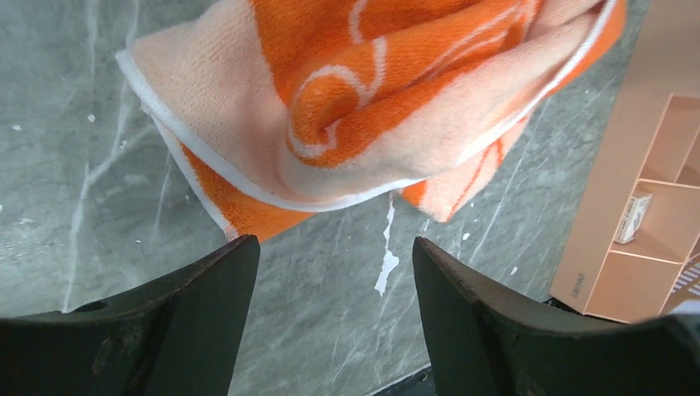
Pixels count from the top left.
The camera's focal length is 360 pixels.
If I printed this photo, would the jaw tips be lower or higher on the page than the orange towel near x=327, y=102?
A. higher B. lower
B. lower
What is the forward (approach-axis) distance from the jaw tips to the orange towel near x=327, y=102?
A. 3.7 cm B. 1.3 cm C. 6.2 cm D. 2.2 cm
A. 3.7 cm
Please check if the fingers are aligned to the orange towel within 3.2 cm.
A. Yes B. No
B. No
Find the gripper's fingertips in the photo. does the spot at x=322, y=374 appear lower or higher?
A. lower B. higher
A. lower
